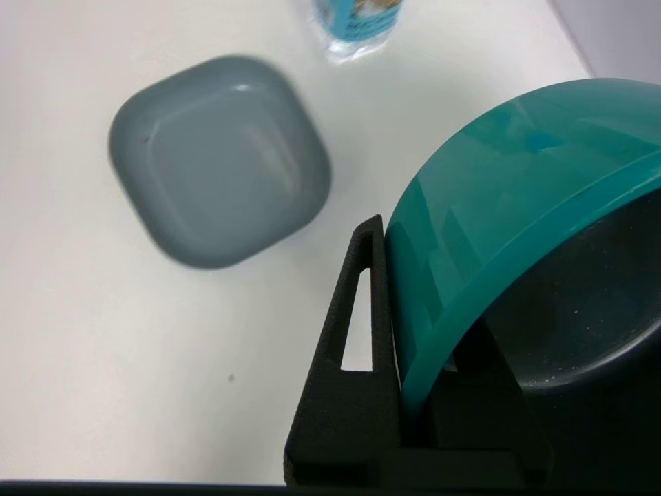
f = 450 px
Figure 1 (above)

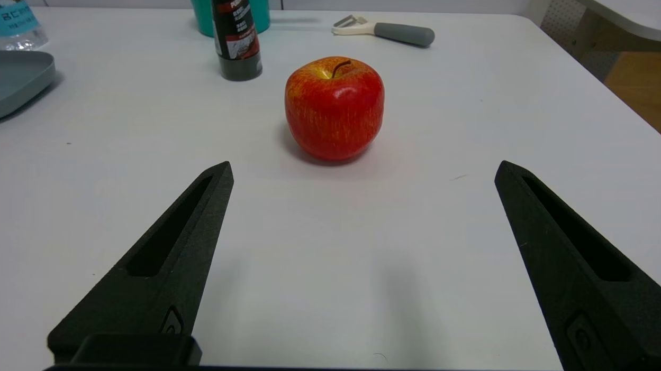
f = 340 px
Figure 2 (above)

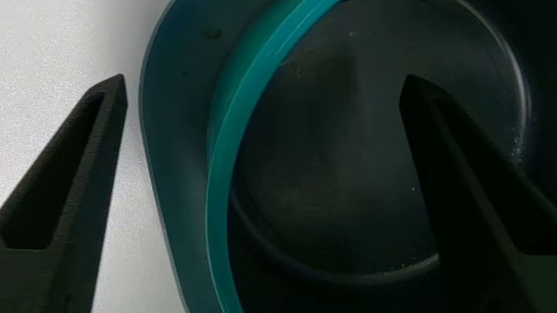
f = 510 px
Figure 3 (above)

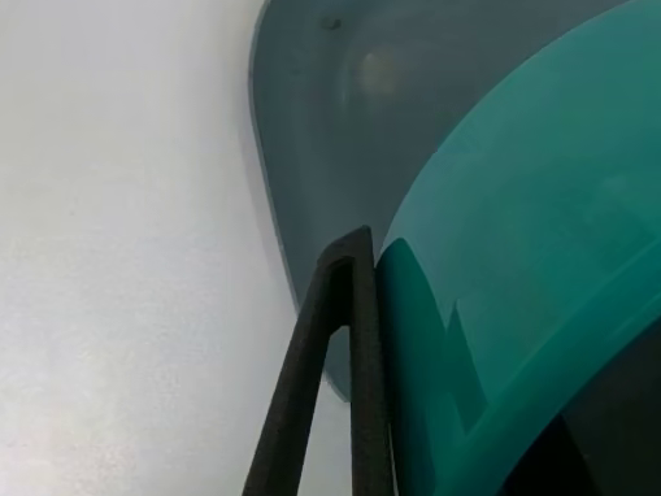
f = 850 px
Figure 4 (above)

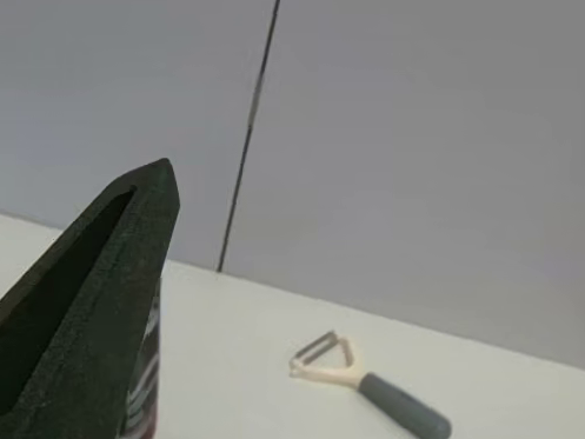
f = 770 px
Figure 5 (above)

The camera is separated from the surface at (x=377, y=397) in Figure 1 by 52 millimetres.
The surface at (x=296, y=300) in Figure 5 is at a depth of 731 millimetres.
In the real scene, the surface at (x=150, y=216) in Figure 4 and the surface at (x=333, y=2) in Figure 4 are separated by 71 millimetres, point to point.
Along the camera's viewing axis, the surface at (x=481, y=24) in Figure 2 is 527 millimetres out.
